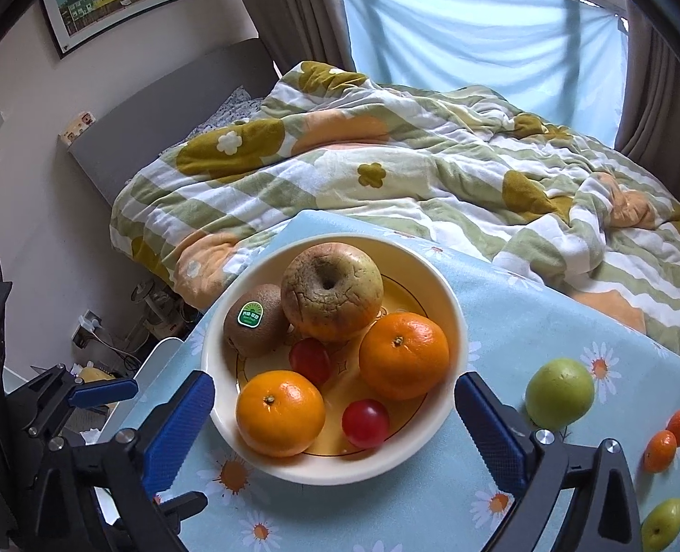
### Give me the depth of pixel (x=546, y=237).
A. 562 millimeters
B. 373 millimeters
B.

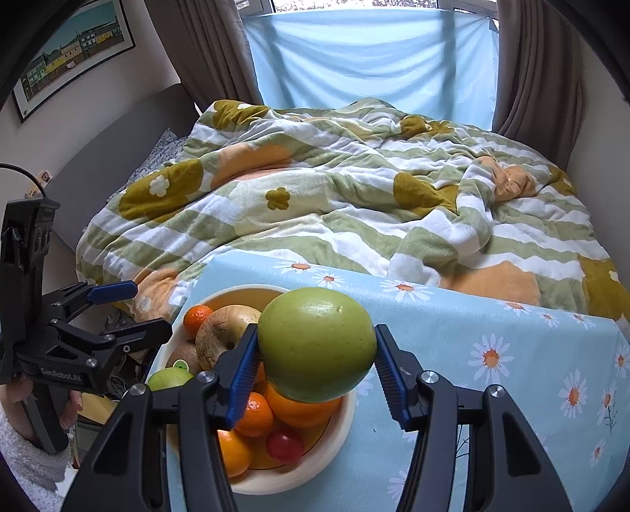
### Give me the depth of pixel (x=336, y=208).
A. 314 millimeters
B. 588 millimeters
B.

